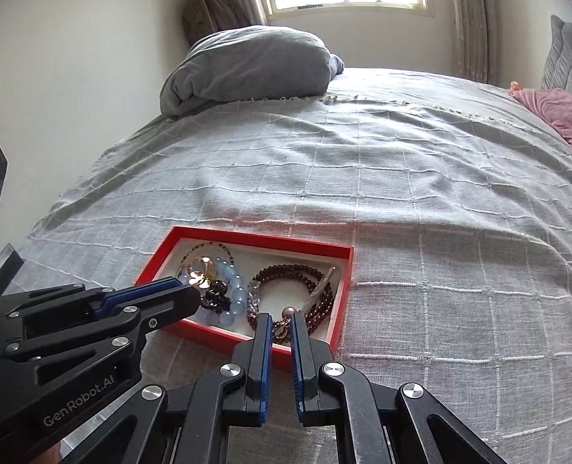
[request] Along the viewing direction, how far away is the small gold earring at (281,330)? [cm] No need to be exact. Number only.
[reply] 17
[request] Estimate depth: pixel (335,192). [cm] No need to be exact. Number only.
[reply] 33
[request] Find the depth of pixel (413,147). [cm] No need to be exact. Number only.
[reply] 39
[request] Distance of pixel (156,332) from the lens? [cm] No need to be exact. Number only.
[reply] 22
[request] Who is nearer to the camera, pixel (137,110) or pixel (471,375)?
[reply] pixel (471,375)
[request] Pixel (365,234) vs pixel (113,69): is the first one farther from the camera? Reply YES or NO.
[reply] NO.
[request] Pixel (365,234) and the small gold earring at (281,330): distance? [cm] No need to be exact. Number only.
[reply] 14
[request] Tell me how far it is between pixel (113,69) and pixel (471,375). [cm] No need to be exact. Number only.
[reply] 199
